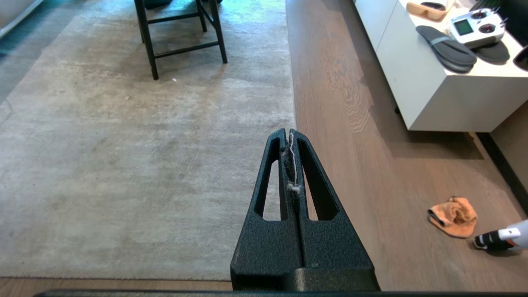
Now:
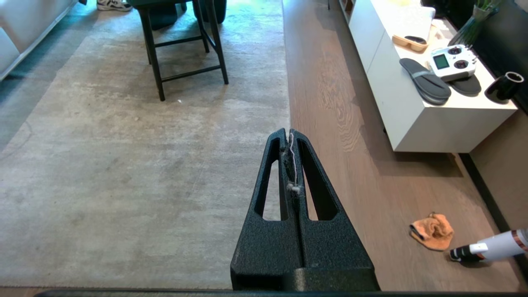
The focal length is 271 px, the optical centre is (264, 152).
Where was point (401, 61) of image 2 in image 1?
[417, 28]
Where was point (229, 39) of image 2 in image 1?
[229, 19]
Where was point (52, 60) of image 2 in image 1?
[37, 38]
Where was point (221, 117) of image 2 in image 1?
[219, 97]
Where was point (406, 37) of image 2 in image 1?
[422, 3]
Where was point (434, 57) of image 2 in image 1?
[455, 24]
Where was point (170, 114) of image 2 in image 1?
[163, 93]
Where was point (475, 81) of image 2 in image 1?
[503, 48]
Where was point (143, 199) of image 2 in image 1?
[132, 181]
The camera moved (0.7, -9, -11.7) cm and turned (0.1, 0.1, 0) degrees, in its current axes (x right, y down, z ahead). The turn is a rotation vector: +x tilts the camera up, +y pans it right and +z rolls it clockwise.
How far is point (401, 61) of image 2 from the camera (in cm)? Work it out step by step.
Same point in image 1: (417, 28)
Lens distortion: small
With the camera's turn undone = (417, 28) rotated by (-0.1, -0.1, 0) degrees = (416, 29)
Shift in y = 29 − 61 = -32 px
Pixels from centre = 29 − 152 = -123 px
Depth = (focal length × move down − pixels from centre × move ahead) / shift = (271 × (-9) − (-123) × (-11.7)) / (-32) = (-2439 − 1439.1) / (-32) = -3878.1 / (-32) = 121.2 cm
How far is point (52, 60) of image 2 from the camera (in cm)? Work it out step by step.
Same point in image 1: (37, 38)
Lens distortion: small
With the camera's turn undone = (37, 38) rotated by (-0.1, -0.1, 0) degrees = (36, 38)
Shift in y = 38 − 60 = -22 px
Pixels from centre = 38 − 152 = -114 px
Depth = (focal length × move down − pixels from centre × move ahead) / shift = (271 × (-9) − (-114) × (-11.7)) / (-22) = (-2439 − 1333.8) / (-22) = -3772.8 / (-22) = 171.5 cm
